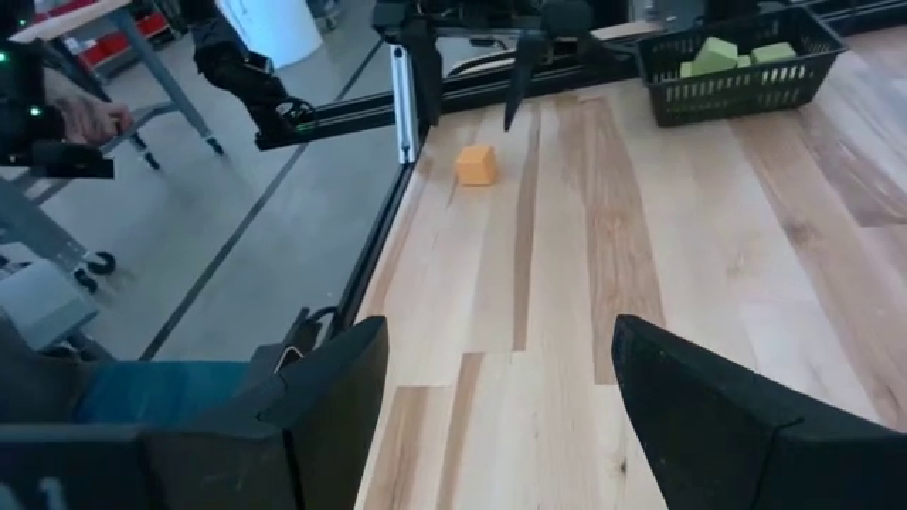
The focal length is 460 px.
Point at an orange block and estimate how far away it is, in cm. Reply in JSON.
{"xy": [476, 165], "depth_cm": 44.3}
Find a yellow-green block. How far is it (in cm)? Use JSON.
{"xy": [716, 57], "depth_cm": 42.7}
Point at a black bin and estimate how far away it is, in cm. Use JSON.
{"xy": [775, 85], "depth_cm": 39.5}
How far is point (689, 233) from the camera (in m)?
0.34
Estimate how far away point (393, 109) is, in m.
0.61
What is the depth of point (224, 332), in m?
1.74
